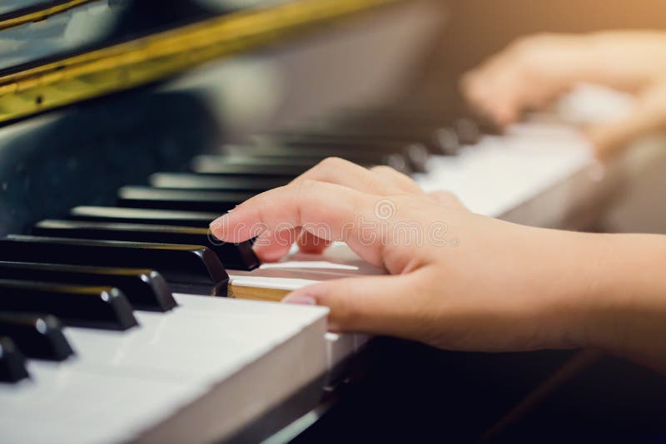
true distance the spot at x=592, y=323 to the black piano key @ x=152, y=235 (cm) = 16.6
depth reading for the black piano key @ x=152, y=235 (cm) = 44.4
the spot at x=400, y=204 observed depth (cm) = 40.9
